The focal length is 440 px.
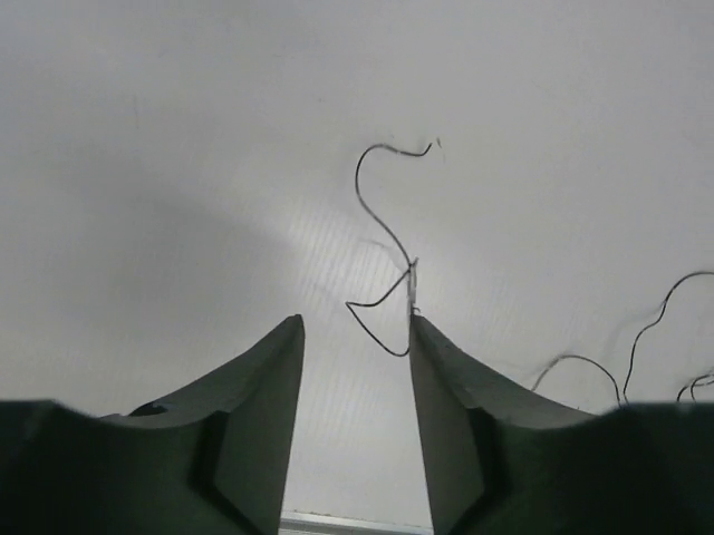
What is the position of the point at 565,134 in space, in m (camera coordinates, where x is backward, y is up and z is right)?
(-0.316, 0.108, 0.161)

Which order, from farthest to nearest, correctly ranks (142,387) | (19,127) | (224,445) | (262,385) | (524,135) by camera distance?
(524,135) > (142,387) > (19,127) > (262,385) > (224,445)

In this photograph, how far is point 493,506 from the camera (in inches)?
2.71

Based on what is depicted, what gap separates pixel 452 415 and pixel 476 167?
0.24 metres

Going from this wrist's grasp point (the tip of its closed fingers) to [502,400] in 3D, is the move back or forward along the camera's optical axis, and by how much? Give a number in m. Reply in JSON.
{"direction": "back", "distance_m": 0.073}

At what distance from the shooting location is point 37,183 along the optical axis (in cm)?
24.3

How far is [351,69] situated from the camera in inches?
10.69

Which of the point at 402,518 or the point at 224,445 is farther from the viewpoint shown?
the point at 402,518

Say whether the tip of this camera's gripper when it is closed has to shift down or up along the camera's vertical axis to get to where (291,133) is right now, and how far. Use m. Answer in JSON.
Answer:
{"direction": "up", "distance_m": 0.108}

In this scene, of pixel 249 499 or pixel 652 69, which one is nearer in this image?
pixel 249 499

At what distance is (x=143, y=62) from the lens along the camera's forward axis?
24.6 cm

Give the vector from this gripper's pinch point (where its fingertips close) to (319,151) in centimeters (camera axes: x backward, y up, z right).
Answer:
(-12.5, 9.8, -1.6)

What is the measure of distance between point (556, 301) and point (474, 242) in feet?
0.29

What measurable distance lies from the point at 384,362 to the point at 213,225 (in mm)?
148

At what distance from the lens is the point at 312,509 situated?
0.32 meters

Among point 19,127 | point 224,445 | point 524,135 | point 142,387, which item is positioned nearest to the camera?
point 224,445

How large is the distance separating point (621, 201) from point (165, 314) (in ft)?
1.14

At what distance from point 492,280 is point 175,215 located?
221mm

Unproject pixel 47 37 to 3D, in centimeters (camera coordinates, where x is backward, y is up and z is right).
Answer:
(-23.5, 13.1, -16.0)

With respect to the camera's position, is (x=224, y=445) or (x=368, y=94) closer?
(x=224, y=445)

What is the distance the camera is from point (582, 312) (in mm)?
344

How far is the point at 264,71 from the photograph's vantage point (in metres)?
0.26

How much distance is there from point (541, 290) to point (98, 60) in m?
0.33

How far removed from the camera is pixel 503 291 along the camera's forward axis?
0.32m

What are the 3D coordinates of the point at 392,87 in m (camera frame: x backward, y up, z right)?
(-0.280, 0.124, 0.029)

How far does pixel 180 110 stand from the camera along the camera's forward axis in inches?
9.97

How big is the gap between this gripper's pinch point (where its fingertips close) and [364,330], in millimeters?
154
